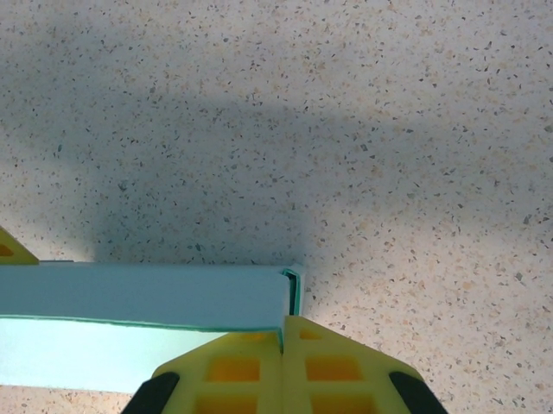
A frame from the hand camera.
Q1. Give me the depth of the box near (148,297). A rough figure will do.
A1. Depth: 9 cm.

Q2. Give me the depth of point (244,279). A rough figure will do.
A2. Depth: 10 cm.

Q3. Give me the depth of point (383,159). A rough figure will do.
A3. Depth: 20 cm.

